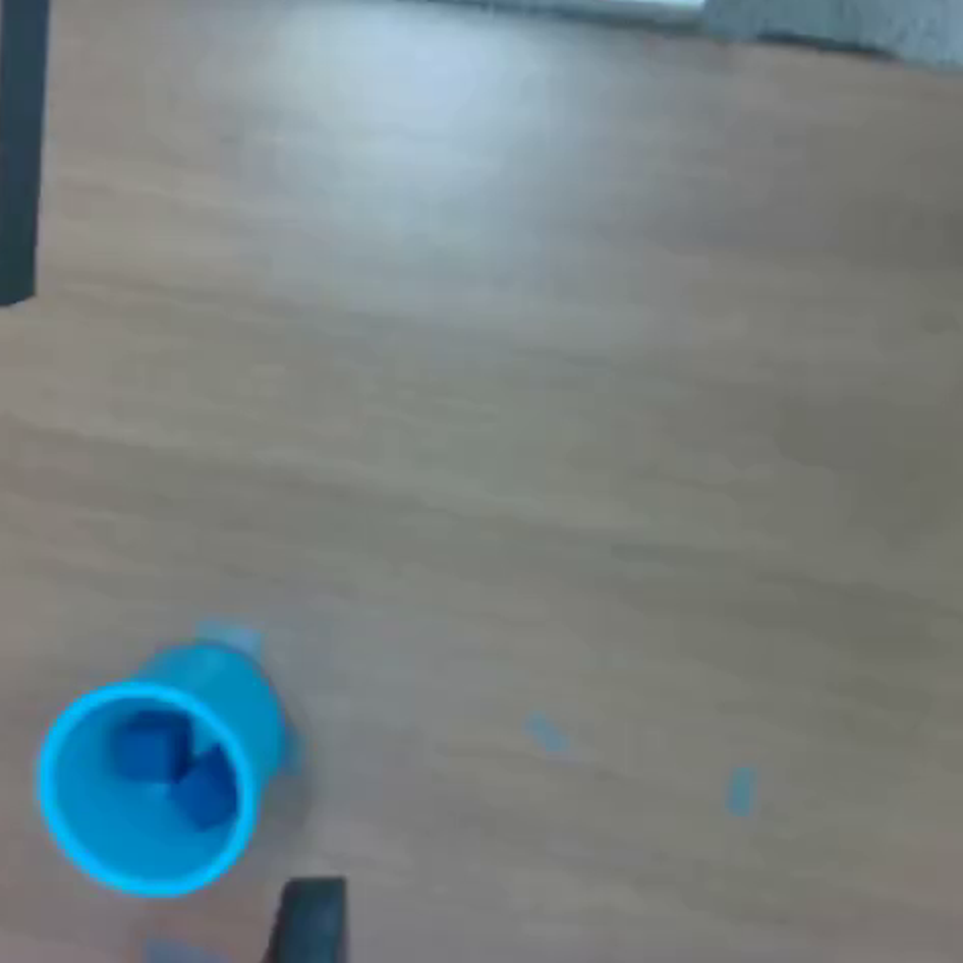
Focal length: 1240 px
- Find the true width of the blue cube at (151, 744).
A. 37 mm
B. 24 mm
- A
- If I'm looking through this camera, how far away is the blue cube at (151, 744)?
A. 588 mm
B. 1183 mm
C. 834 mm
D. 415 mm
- A
